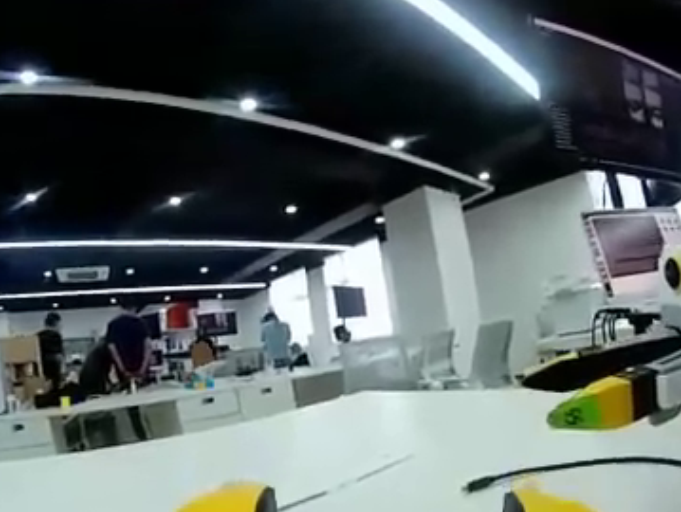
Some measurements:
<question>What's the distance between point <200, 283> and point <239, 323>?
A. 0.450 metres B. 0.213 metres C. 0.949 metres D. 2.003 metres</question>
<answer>C</answer>
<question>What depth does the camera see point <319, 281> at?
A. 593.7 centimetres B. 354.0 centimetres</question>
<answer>A</answer>
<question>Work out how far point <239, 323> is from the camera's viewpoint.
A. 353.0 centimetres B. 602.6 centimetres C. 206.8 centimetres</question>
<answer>B</answer>
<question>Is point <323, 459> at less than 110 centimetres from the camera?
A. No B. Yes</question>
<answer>B</answer>
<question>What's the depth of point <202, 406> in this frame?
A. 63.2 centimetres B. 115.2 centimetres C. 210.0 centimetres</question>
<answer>C</answer>
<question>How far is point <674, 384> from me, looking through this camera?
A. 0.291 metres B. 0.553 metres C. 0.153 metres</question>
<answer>C</answer>
